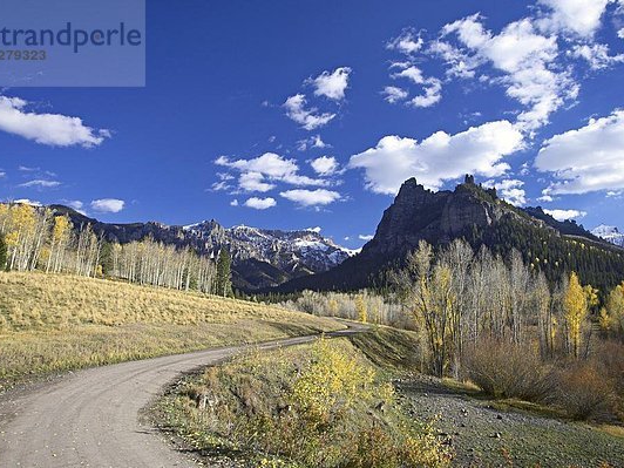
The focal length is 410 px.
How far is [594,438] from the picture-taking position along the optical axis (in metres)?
25.2

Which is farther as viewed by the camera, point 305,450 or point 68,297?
point 68,297

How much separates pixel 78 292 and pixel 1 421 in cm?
4000

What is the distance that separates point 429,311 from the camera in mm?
44916

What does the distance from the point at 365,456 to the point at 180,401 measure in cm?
849

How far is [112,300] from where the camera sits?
160ft

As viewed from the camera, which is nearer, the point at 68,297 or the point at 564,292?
the point at 68,297

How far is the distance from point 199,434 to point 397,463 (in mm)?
6509

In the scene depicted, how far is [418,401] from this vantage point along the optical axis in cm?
2989

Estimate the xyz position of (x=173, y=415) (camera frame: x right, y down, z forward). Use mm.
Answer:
(-5177, 6800, 15286)

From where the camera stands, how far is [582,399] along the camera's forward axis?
3049 centimetres

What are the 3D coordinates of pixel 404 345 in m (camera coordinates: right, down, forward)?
(15.08, 18.24, 66.06)

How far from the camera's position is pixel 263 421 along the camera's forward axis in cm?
1619

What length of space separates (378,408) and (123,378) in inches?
602

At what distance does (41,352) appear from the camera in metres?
23.5

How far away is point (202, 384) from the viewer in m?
19.8

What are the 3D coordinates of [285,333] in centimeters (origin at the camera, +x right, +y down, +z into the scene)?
(-334, 1280, 5210)

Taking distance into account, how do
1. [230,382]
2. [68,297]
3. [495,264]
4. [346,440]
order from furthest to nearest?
[495,264] → [68,297] → [230,382] → [346,440]

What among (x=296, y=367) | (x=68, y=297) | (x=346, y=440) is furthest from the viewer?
(x=68, y=297)

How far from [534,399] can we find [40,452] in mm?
36736

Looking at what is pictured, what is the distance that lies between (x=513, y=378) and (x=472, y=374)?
5.44 meters

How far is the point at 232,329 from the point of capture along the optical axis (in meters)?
44.7

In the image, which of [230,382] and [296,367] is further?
[296,367]
